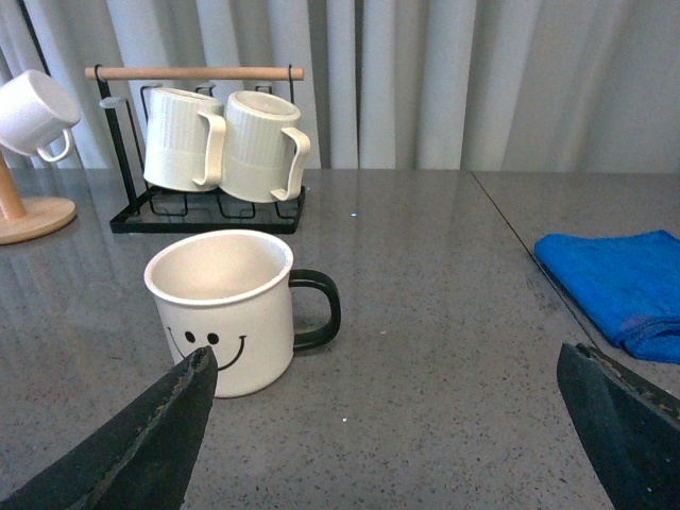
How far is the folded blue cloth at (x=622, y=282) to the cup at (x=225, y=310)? It's about 0.348 m.
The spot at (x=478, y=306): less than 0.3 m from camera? no
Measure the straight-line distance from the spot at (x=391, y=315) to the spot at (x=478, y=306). About 0.081 m, straight-line.
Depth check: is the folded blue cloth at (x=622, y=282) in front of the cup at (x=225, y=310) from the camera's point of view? no
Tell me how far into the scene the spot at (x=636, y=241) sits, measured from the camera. The depth is 0.466 m.
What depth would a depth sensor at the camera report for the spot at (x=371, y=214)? About 0.562 m from the camera.
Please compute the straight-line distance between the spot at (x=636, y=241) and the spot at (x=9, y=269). They're about 0.678 m apart.
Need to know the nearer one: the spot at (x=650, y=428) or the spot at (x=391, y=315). The spot at (x=650, y=428) is closer to the camera.
